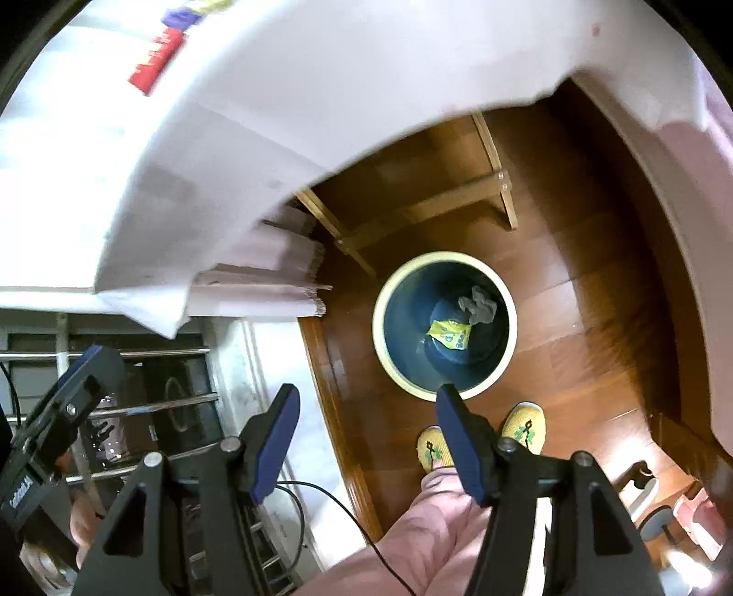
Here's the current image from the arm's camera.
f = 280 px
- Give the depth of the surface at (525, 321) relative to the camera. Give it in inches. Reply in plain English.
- From where the picture was taken, the surface at (525, 321) is about 22.3 inches away.
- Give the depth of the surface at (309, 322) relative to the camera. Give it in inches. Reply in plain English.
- From where the picture was taken, the surface at (309, 322) is about 32.2 inches away.
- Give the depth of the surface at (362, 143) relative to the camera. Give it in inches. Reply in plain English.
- From where the picture was taken, the surface at (362, 143) is about 7.0 inches away.
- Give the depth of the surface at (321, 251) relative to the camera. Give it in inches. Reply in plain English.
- From where the picture was taken, the surface at (321, 251) is about 29.8 inches away.
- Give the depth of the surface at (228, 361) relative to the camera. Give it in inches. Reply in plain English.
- From where the picture was taken, the surface at (228, 361) is about 23.3 inches away.
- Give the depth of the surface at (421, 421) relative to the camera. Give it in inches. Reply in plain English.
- From where the picture was taken, the surface at (421, 421) is about 27.2 inches away.
